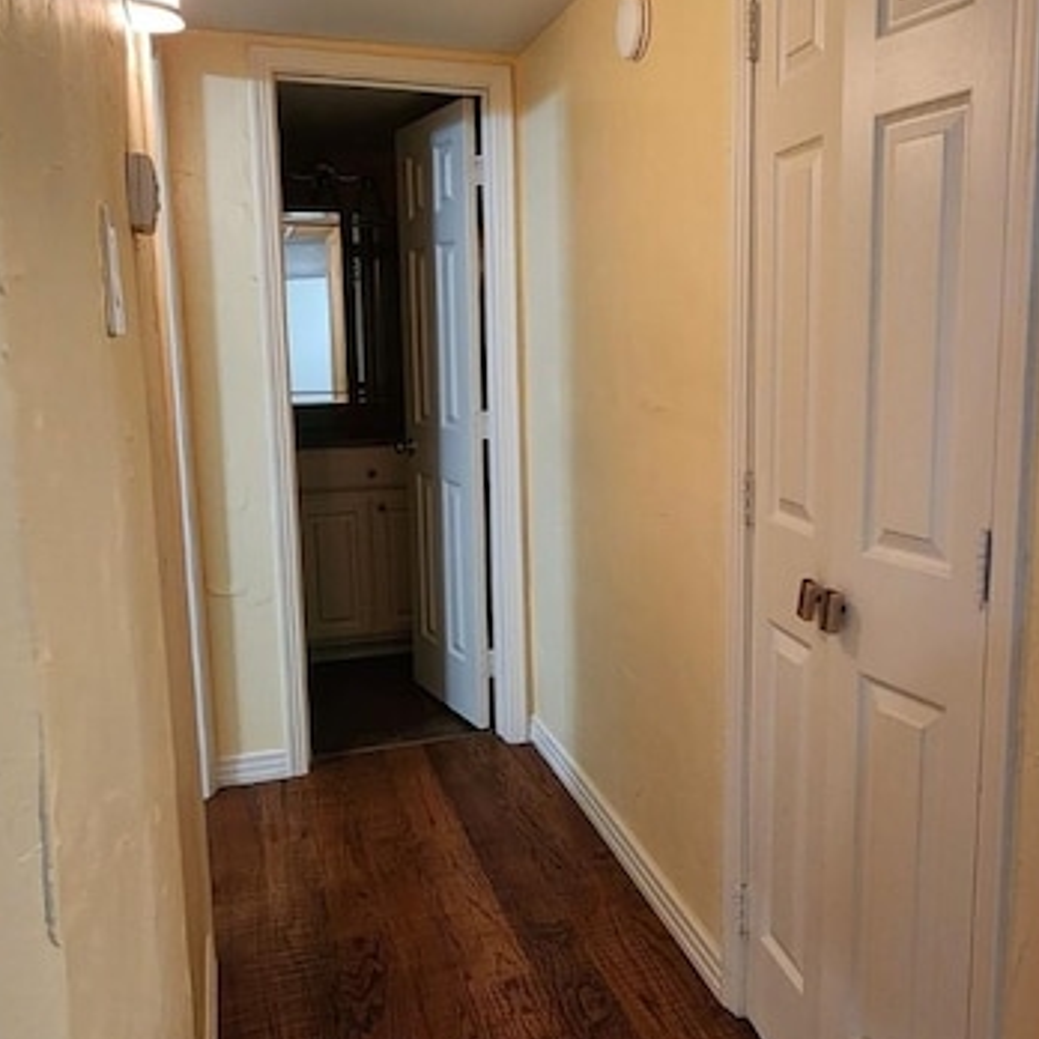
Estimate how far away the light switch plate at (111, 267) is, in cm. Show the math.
Endpoints: (105, 210), (118, 338)
True size ≈ 14.3 cm
Apparent size = √((118 - 105)² + (338 - 210)²) = 129 px
Focal length ≈ 1040 px
Depth = focal length · true size / apparent size = 1040 · 14.3 / 129 = 115.3 cm
